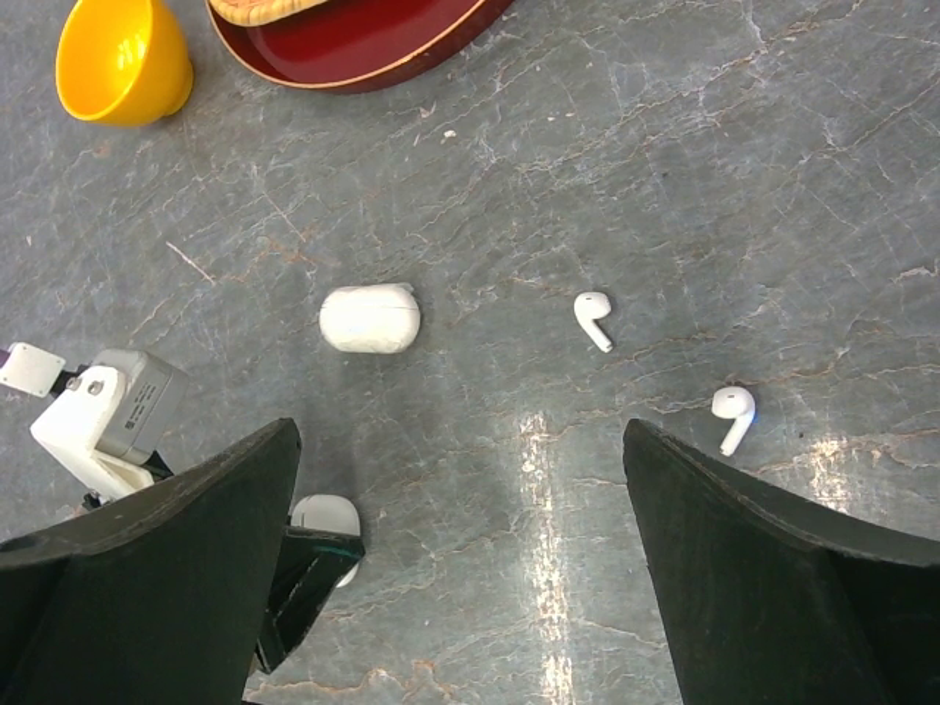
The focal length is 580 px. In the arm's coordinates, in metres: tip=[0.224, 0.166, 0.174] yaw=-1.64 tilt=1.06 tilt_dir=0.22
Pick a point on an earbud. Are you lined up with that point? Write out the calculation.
Earbud: at (732, 403)
Going straight down, the gripper lands at: (607, 429)
Offset right in the image ≈ 0.059 m
Offset up in the image ≈ 0.011 m
Image right, in the arm's axes = (cos(yaw), sin(yaw)) = (cos(-1.64), sin(-1.64)) = (-0.069, -0.998)
Image up, in the arm's axes = (-sin(yaw), cos(yaw)) = (0.998, -0.069)
Move = offset right · image right + offset up · image up = 0.059 · (-0.069, -0.998) + 0.011 · (0.998, -0.069) = (0.007, -0.060) m
Goal = tip + move = (0.224, 0.166) + (0.007, -0.060) = (0.231, 0.106) m
Length of the move = √(0.007² + (-0.060)²) = 0.060 m
Lined up (within 0.02 m)? 0.060 ≥ 0.02, so no
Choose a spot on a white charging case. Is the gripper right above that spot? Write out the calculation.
White charging case: at (363, 319)
Going straight down, the gripper lands at: (607, 429)
Offset right in the image ≈ -0.134 m
Offset up in the image ≈ 0.065 m
Image right, in the arm's axes = (cos(yaw), sin(yaw)) = (cos(-1.64), sin(-1.64)) = (-0.069, -0.998)
Image up, in the arm's axes = (-sin(yaw), cos(yaw)) = (0.998, -0.069)
Move = offset right · image right + offset up · image up = -0.134 · (-0.069, -0.998) + 0.065 · (0.998, -0.069) = (0.074, 0.129) m
Goal = tip + move = (0.224, 0.166) + (0.074, 0.129) = (0.298, 0.295) m
Length of the move = √(0.074² + 0.129²) = 0.149 m
Lined up (within 0.02 m)? 0.149 ≥ 0.02, so no
